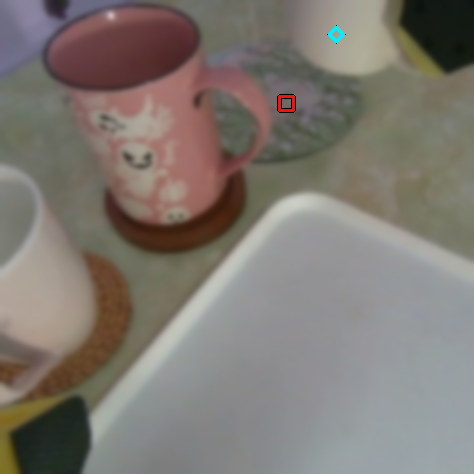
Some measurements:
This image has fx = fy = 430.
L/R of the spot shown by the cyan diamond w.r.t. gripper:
right
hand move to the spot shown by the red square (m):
left 0.01; up 0.01; forward 0.35
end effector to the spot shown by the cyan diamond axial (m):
0.21
